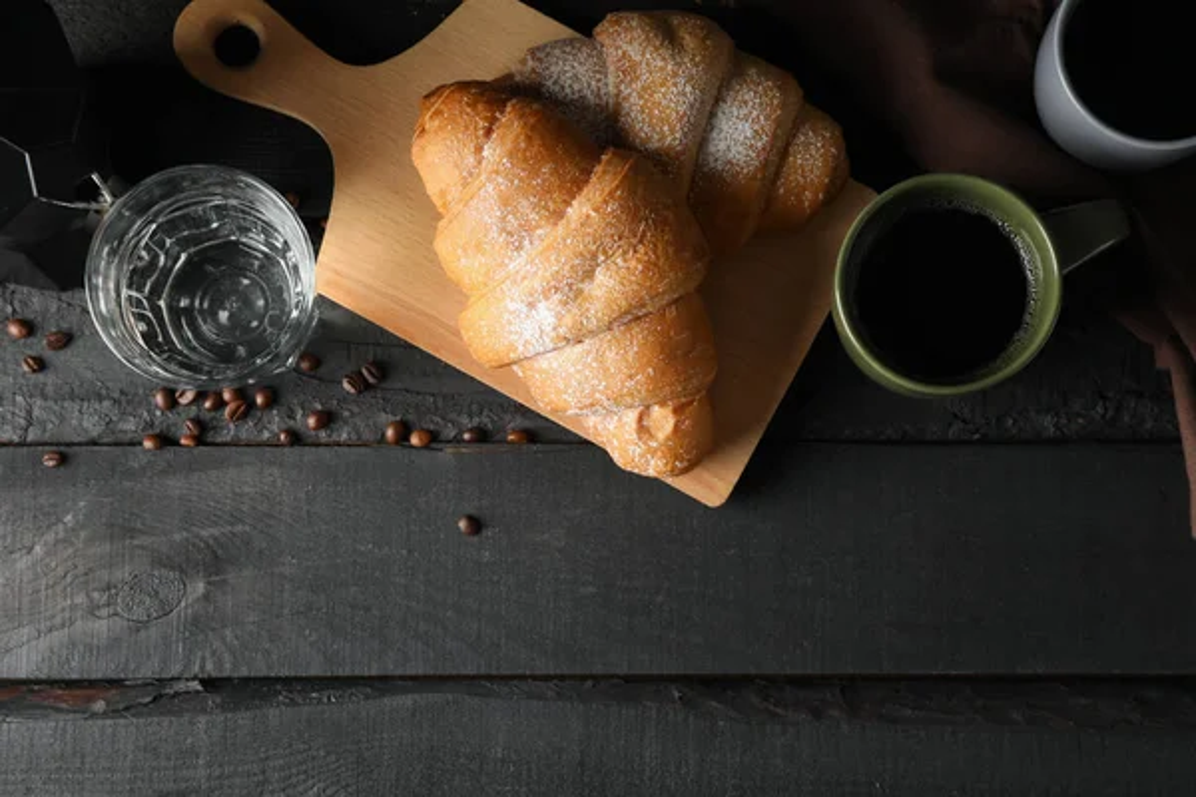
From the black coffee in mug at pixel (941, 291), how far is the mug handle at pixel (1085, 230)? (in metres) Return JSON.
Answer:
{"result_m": 0.057}
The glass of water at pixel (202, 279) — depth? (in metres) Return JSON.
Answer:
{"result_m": 0.696}
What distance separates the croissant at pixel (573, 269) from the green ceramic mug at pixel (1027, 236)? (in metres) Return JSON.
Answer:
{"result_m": 0.164}
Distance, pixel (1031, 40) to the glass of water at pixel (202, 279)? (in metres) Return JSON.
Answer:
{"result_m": 0.340}
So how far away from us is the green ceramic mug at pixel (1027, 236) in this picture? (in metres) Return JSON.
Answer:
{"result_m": 0.613}
